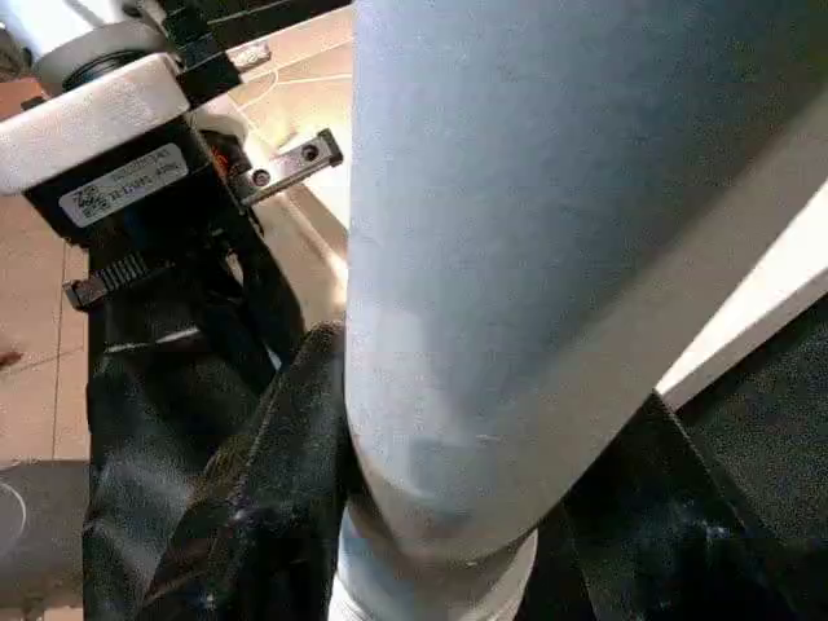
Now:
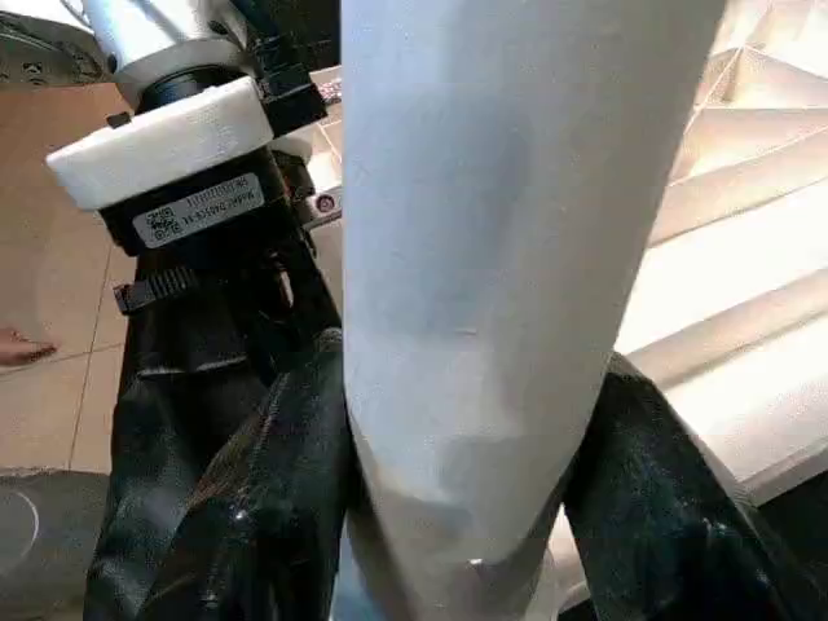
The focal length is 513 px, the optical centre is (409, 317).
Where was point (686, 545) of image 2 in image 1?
on the gripper
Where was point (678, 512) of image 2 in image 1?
on the gripper
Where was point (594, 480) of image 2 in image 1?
on the gripper
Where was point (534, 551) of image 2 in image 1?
on the gripper
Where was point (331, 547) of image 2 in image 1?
on the gripper
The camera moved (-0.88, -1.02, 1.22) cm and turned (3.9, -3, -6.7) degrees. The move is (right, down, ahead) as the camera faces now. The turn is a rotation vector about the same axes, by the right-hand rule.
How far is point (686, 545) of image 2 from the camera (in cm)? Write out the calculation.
Match in image 1: it moves with the camera, so can't triangulate
Estimated depth ≈ 6.4 cm
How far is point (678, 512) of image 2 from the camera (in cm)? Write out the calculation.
Match in image 1: it moves with the camera, so can't triangulate
Estimated depth ≈ 6.6 cm
